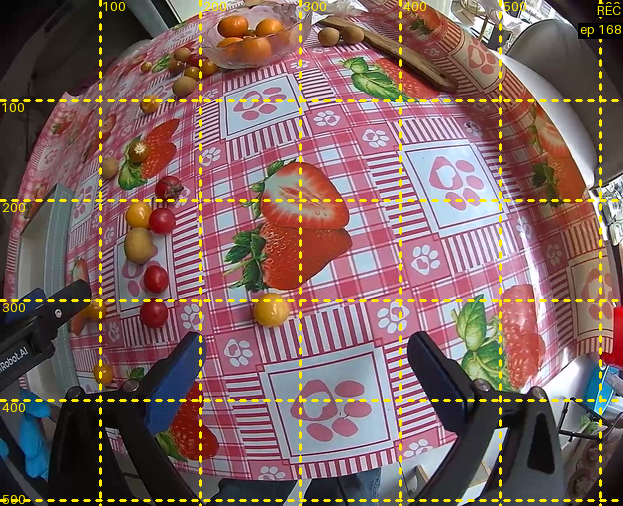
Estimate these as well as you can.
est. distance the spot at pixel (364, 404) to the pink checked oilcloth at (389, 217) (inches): 4.5
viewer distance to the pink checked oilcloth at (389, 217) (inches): 5.6
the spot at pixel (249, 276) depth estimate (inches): 5.8
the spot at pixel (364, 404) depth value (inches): 4.8
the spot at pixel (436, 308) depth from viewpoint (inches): 5.0
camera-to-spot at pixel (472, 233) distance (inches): 5.2
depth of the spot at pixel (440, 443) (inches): 4.2
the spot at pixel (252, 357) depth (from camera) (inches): 5.4
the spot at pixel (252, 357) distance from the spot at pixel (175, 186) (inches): 5.2
